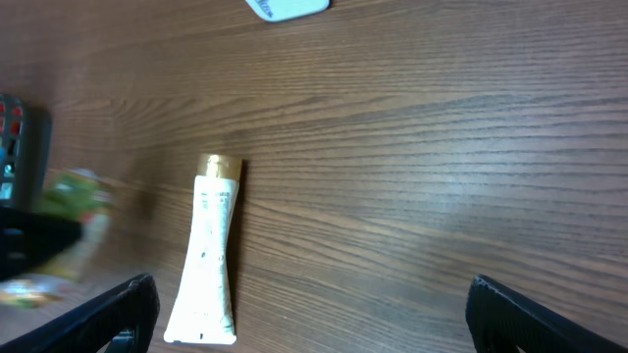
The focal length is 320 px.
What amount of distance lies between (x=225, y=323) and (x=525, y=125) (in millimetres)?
348

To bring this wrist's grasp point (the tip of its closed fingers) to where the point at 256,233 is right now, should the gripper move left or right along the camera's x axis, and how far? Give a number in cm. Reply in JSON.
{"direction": "left", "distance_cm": 6.1}

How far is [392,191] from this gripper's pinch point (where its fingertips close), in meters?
0.22

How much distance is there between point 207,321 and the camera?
33.9cm

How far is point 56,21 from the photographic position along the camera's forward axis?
60.0 cm

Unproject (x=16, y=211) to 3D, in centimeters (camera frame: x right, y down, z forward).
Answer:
(-25.8, 3.2, 27.5)

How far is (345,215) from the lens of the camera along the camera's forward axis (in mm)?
316

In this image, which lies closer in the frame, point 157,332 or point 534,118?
point 534,118

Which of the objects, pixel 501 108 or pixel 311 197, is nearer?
pixel 501 108

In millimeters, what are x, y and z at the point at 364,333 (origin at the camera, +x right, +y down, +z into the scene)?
(50, 149, 297)

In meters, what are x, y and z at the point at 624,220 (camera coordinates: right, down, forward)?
(0.225, 0.032, 0.226)

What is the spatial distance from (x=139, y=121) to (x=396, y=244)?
1.315 ft

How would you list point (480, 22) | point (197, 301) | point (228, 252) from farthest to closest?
1. point (228, 252)
2. point (197, 301)
3. point (480, 22)

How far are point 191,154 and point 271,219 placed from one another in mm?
148

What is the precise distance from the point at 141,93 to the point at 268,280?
337 millimetres

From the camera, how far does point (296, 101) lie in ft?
1.16

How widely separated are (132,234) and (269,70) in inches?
11.87

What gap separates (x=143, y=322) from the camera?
87mm

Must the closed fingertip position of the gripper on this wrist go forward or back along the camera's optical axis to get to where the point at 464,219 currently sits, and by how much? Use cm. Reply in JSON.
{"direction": "forward", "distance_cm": 17.6}

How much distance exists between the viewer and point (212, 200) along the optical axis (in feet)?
1.11

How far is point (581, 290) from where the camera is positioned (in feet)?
0.76

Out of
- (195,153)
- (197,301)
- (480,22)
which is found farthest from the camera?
(195,153)

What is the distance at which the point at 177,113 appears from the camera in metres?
0.43

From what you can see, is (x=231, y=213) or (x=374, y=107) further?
(x=231, y=213)

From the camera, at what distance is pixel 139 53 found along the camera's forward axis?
18.96 inches

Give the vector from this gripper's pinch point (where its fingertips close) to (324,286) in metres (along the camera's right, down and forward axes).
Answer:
(0.013, 0.077, 0.224)

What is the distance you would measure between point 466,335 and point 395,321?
58 mm
